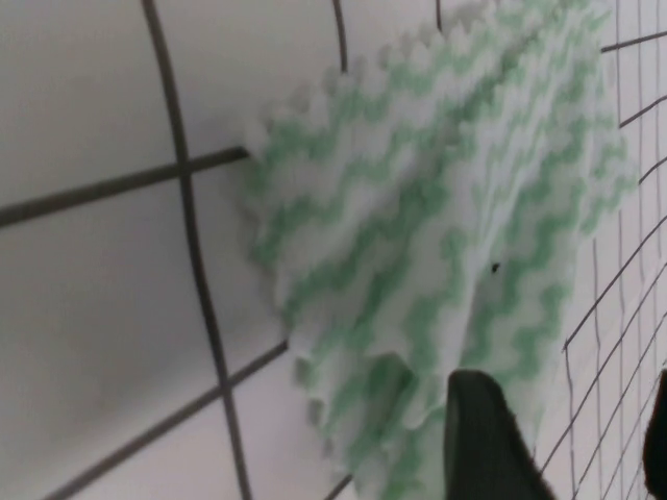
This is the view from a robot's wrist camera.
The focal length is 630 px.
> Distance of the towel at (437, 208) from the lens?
16.1 centimeters
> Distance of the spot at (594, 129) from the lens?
26.2 centimeters
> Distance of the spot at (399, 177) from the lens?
15.0 centimeters
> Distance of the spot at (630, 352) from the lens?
35.2 centimeters
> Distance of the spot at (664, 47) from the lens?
38.6 centimeters
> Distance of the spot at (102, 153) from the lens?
9.2 centimeters
